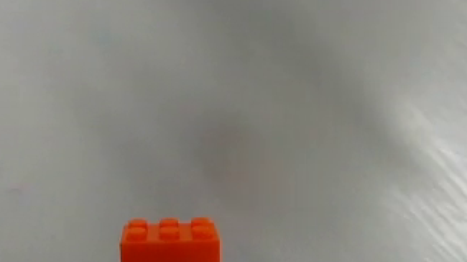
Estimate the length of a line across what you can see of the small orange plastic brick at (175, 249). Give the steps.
True size ≈ 2.4 cm
Edge pixels: (121, 249), (220, 249)
Size in pixels = 220 - 121 = 99 px
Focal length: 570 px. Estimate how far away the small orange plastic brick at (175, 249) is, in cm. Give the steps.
Depth = focal length * true size / size in pixels = 570 * 2.4 / 99 = 13.8 cm
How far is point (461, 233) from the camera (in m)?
0.18
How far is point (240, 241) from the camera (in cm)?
19.7
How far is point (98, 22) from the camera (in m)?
0.20
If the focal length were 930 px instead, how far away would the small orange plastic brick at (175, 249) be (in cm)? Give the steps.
Depth = focal length * true size / size in pixels = 930 * 2.4 / 99 = 22.5 cm
